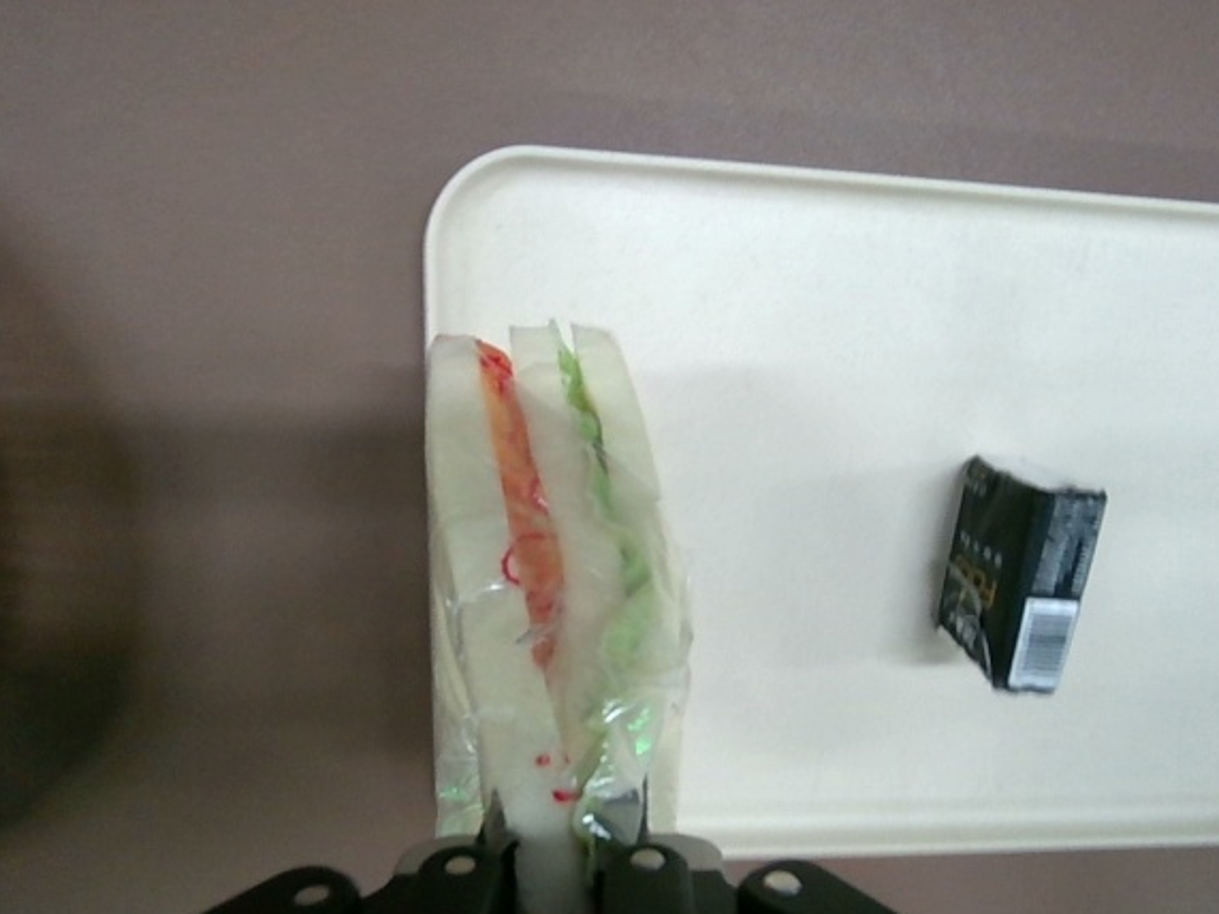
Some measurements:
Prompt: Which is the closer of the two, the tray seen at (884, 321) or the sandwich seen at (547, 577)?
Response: sandwich

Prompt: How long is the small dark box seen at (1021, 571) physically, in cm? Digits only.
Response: 7.3

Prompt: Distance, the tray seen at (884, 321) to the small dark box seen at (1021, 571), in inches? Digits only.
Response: 4.0

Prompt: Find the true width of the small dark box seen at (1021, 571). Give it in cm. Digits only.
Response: 5.1

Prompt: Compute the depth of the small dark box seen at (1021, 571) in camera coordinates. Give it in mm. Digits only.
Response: 285

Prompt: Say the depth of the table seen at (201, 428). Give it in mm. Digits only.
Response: 285

